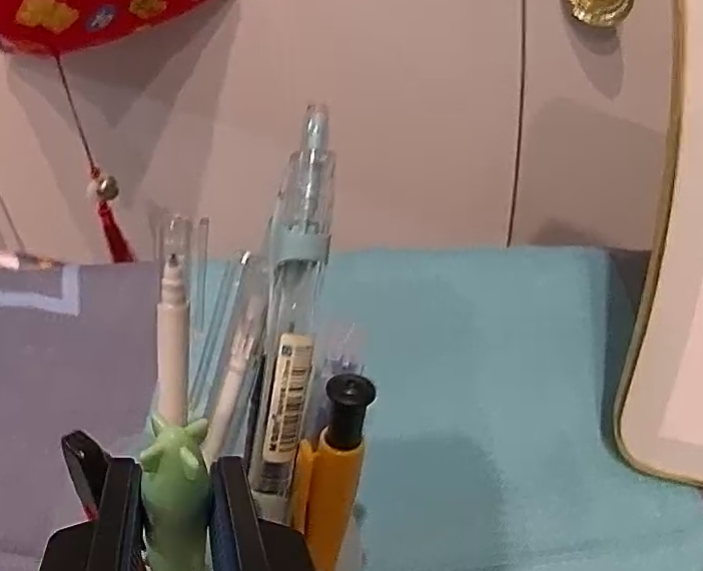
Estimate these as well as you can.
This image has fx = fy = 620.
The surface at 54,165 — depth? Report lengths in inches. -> Approx. 21.4in.
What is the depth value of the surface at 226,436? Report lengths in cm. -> Approx. 13.5cm.
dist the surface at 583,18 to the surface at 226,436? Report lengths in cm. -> Approx. 44.4cm.
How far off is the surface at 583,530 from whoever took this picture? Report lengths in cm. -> Approx. 22.3cm.
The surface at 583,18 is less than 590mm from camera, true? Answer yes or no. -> Yes.
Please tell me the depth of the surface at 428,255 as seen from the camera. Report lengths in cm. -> Approx. 35.3cm.
